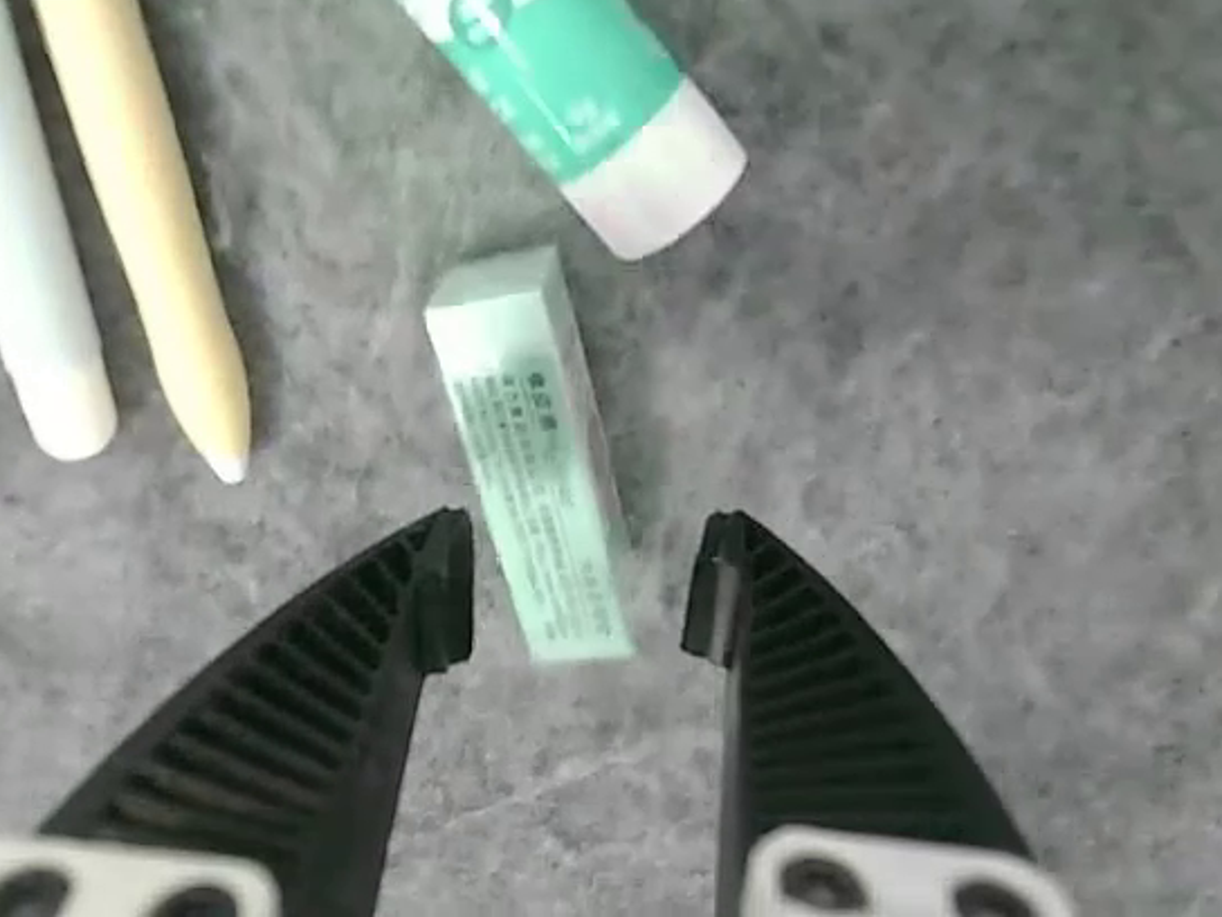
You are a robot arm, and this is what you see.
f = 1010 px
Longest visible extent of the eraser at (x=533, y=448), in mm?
63
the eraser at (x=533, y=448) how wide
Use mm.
20
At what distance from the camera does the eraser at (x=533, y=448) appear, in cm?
13.9
